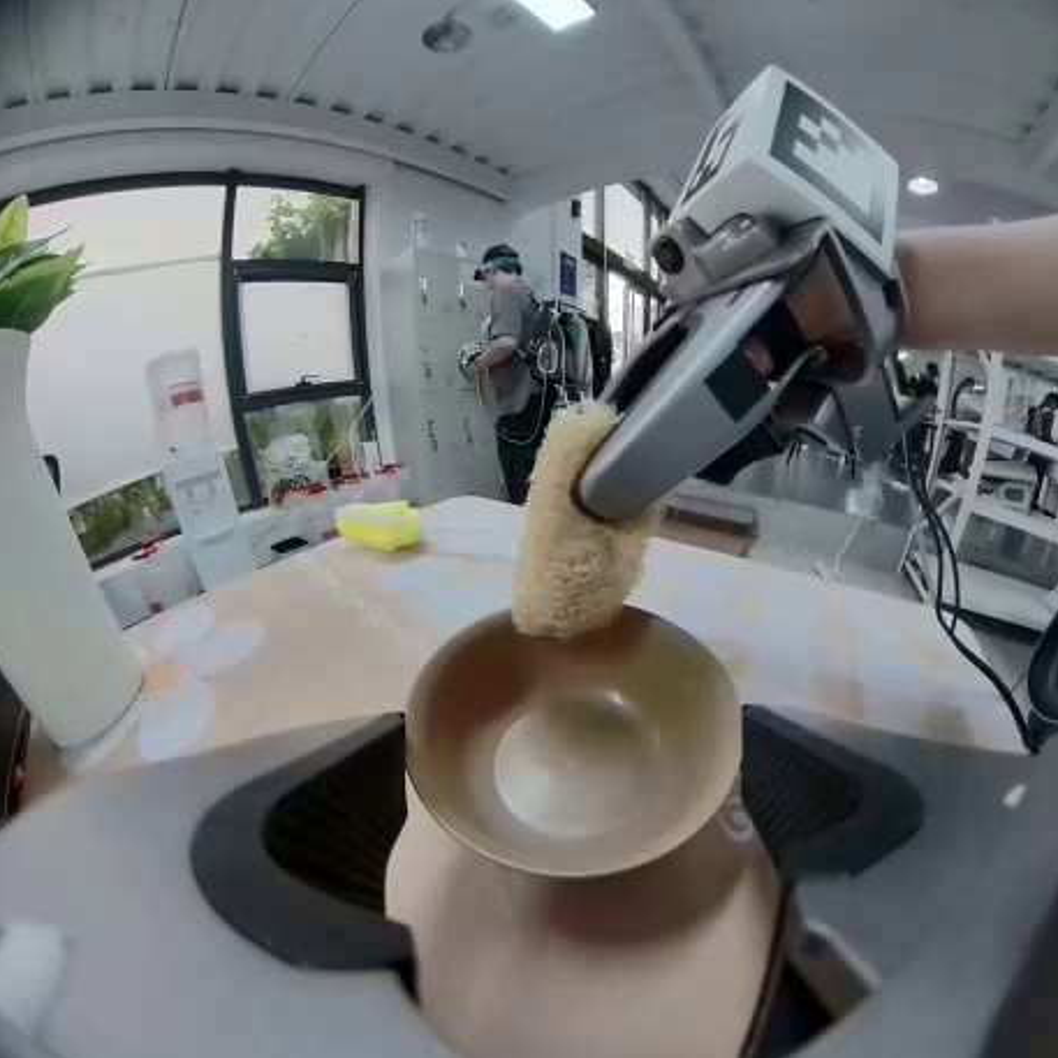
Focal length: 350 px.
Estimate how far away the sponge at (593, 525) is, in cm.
14.0
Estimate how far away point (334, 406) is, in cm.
210.1
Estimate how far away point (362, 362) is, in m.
2.140
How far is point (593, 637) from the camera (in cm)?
15.1
